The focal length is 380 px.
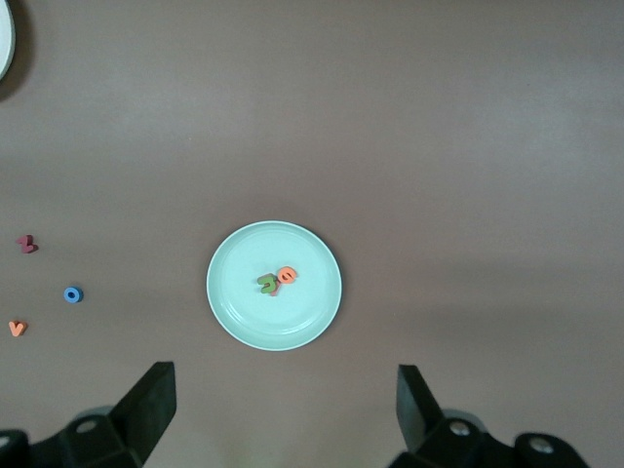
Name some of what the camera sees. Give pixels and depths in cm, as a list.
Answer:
- green plate [239, 307]: 58.2 cm

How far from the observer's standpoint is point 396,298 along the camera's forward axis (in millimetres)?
574

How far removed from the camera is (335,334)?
589 mm

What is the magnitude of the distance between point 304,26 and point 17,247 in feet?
1.805

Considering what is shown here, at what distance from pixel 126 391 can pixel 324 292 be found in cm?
37.6

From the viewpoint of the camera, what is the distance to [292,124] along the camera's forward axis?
536 millimetres

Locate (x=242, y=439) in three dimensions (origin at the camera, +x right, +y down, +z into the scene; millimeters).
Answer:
(-121, 342, 629)

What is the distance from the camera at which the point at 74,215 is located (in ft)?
1.882

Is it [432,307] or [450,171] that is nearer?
[450,171]

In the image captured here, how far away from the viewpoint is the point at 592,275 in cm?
55.6

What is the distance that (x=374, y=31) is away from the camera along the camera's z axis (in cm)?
51.0

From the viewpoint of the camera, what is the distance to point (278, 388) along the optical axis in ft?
2.001

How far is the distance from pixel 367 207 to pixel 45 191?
0.487m

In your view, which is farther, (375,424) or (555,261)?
(375,424)

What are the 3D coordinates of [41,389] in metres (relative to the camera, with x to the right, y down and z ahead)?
(-0.459, 0.259, 0.629)

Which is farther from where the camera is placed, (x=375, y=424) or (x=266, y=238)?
(x=375, y=424)

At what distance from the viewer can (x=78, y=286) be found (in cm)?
59.4

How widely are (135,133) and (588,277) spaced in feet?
2.305
